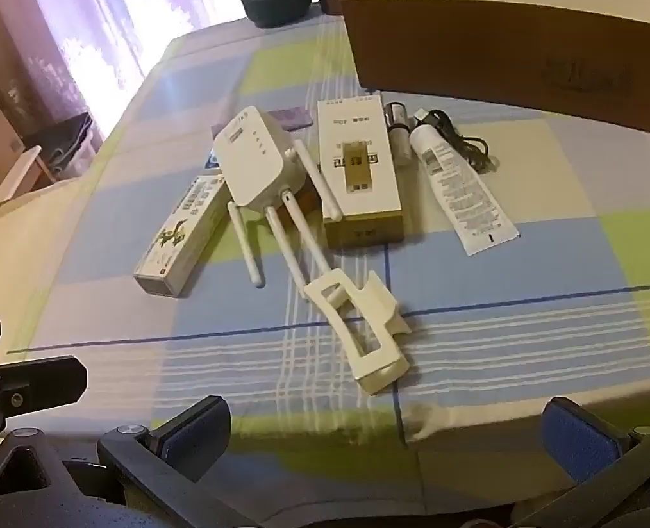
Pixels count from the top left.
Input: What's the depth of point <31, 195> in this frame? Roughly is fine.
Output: 1212 mm
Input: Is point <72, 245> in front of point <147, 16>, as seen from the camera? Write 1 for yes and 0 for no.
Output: 1
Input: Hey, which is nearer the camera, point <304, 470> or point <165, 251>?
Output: point <304, 470>
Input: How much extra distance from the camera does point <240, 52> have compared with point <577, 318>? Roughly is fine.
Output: 427 mm
